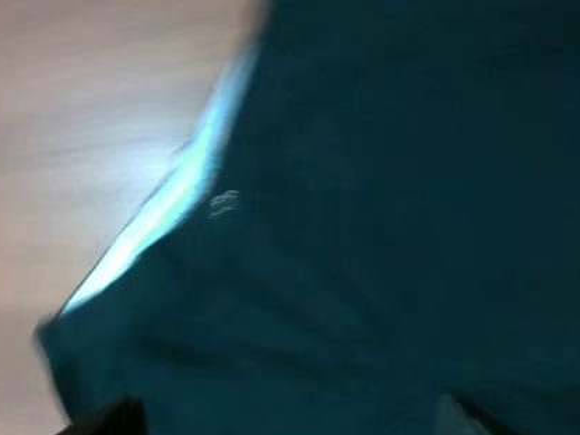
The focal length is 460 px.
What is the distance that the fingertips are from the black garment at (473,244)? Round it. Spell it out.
nine inches

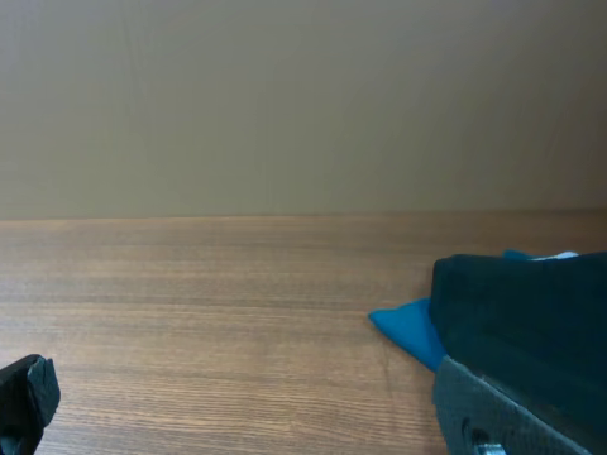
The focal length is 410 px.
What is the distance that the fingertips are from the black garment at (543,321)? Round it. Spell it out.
fourteen inches

